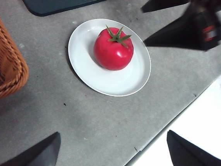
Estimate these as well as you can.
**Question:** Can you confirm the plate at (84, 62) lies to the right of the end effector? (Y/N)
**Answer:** N

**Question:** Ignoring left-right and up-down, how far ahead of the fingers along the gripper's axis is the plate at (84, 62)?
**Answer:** About 26.0 cm

